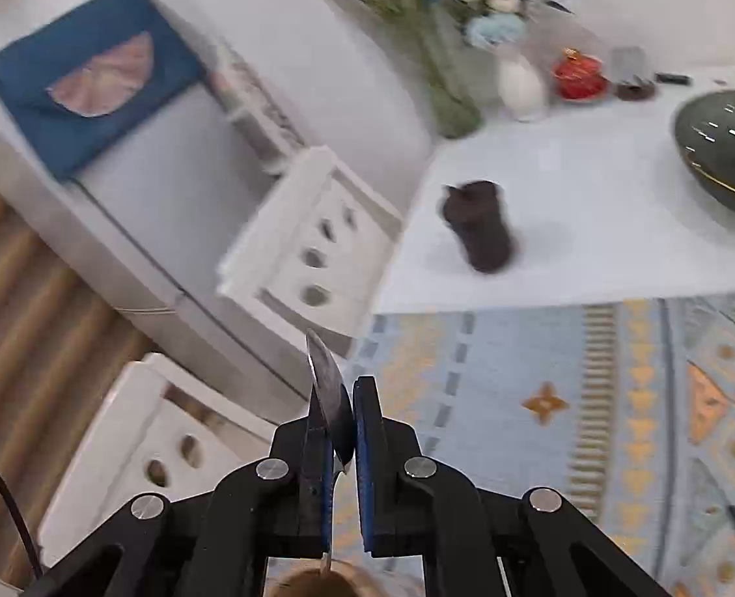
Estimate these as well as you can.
- sensor-to-surface at (47,445) distance (cm): 108.1
- depth reading for the surface at (218,420) (cm): 60.2
- depth to the surface at (217,215) (cm): 105.0
- depth at the surface at (571,262) (cm): 45.5
